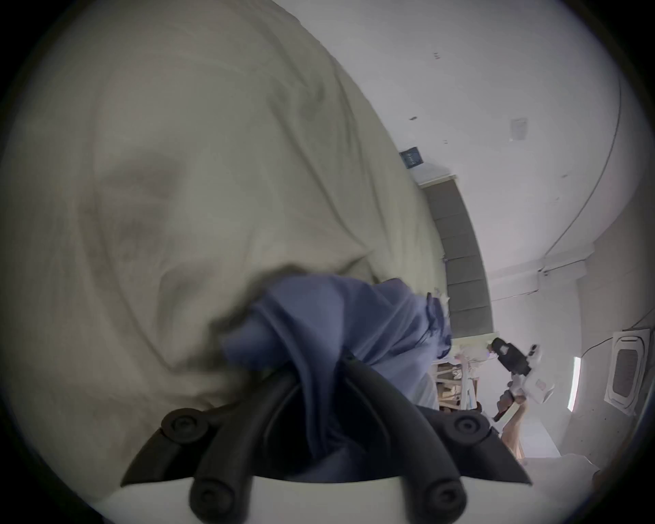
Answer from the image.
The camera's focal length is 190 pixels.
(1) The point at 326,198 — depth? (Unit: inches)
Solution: roughly 6.2 in
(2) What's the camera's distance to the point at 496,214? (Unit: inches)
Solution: roughly 63.9 in
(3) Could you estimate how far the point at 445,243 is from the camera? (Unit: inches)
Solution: roughly 44.4 in
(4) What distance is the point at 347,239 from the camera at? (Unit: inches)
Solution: roughly 6.7 in
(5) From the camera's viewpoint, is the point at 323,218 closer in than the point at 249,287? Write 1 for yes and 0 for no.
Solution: 0
